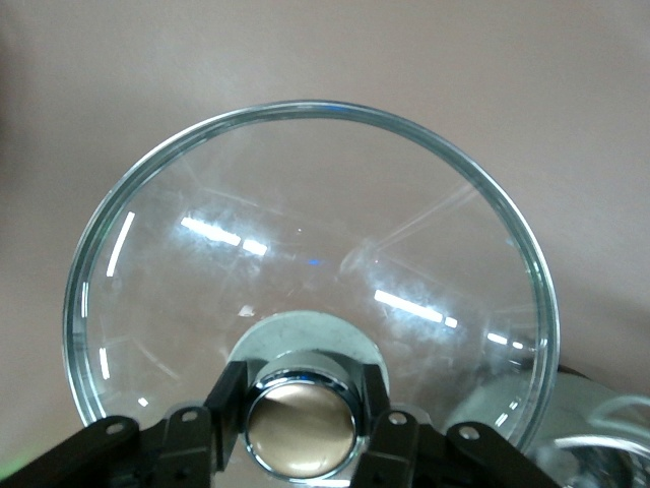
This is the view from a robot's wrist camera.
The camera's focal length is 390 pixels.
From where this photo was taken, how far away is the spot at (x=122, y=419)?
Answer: around 11.1 centimeters
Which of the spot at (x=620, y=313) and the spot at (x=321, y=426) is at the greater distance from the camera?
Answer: the spot at (x=620, y=313)
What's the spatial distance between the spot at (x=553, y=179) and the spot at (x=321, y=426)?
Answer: around 42.1 centimeters
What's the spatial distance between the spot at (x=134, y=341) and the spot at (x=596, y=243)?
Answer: around 47.8 centimeters
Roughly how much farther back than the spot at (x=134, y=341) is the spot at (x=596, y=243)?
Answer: around 23.6 centimeters
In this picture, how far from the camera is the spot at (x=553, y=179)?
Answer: around 43.9 centimeters
